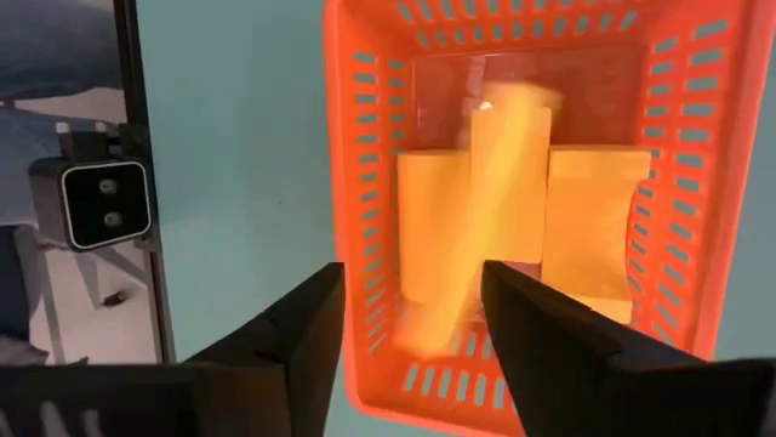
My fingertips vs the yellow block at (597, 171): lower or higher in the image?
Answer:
Lower.
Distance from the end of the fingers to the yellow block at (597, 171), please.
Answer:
0.070m.
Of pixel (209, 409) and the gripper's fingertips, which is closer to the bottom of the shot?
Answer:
Pixel (209, 409).
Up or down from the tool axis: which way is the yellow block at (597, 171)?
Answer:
Up.
